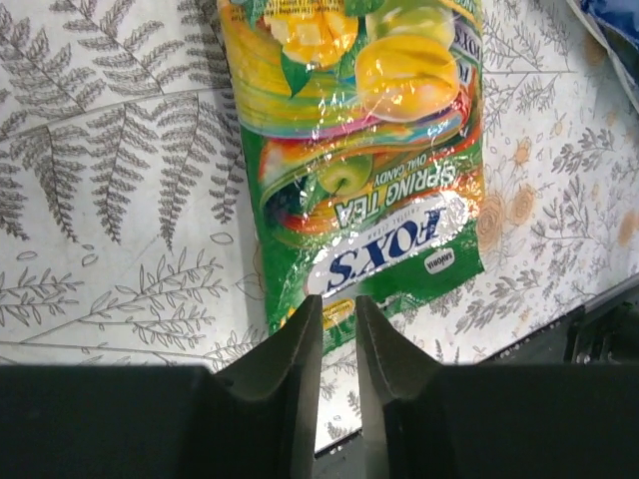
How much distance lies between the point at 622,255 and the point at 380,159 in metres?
0.408

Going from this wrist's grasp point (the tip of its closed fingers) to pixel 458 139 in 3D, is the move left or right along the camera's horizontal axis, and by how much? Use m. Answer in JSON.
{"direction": "right", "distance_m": 0.053}

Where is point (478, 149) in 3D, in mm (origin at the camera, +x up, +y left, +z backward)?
(42, -73, -193)

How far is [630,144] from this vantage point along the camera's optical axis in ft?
1.256

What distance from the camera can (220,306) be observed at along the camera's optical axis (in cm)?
17.7

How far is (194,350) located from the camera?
175 millimetres

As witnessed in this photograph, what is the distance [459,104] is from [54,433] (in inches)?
7.06

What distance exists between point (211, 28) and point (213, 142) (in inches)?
1.51

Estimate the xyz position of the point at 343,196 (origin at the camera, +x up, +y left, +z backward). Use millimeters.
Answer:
(16, -10, -164)

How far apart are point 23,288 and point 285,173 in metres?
0.089

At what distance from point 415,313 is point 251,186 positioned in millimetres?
140

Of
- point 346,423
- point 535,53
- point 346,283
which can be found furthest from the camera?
point 535,53

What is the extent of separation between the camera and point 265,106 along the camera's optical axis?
142mm

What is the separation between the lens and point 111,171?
14.3 cm

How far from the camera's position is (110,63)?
136 mm

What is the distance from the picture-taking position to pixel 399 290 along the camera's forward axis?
20.3 cm

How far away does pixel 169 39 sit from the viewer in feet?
0.473

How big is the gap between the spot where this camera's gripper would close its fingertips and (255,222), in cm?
4.5

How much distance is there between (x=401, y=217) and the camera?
0.600 ft

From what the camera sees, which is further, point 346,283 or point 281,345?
point 346,283

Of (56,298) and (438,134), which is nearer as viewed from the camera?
(56,298)

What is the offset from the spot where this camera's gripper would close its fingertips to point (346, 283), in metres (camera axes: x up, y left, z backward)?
(0.001, -0.005, -0.035)

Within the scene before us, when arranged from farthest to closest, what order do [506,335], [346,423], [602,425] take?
[506,335] → [346,423] → [602,425]

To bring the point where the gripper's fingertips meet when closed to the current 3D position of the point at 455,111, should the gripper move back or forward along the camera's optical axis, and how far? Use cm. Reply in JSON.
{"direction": "forward", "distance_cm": 2.7}

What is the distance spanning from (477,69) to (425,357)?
0.141 m

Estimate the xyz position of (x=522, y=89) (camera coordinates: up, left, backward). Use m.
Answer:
(0.095, -0.129, -0.264)
